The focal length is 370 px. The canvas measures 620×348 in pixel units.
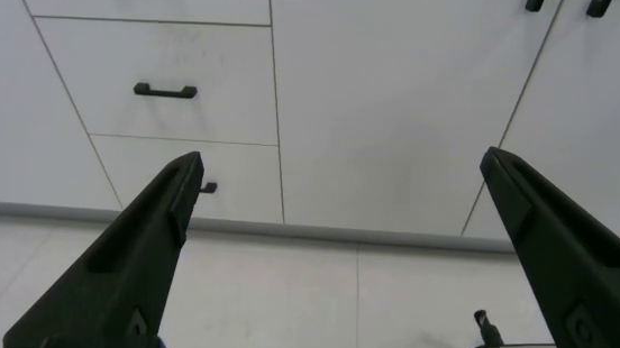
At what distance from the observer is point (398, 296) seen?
2.614 feet

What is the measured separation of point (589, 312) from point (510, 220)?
0.037 m

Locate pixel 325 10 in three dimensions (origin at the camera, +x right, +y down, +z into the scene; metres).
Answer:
(0.023, -0.231, 0.529)

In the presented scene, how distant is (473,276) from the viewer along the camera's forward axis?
0.833 m

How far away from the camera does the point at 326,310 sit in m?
0.776

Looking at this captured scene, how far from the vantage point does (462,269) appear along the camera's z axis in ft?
2.772

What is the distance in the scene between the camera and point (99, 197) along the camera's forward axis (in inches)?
32.57

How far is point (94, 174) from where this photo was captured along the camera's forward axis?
78.4 centimetres

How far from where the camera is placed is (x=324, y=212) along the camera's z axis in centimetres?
78.3

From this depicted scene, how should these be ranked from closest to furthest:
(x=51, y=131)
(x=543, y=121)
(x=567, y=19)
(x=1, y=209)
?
1. (x=567, y=19)
2. (x=543, y=121)
3. (x=51, y=131)
4. (x=1, y=209)

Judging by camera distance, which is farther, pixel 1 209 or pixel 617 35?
pixel 1 209

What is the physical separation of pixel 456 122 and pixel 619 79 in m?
0.238

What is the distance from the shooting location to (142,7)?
21.94 inches

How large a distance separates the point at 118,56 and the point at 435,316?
777mm

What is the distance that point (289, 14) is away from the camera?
1.762 ft

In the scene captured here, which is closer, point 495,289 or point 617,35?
point 617,35

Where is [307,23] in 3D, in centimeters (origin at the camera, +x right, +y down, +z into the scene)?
(-0.3, -21.9, 54.2)

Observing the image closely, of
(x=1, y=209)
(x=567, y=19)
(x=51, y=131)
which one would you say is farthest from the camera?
(x=1, y=209)

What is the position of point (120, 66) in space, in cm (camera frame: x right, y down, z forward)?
(-31.3, -17.7, 62.3)

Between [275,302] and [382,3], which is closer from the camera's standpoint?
[382,3]

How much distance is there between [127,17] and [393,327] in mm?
738

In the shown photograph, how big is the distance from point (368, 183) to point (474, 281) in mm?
360

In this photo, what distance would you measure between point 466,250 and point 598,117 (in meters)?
0.420
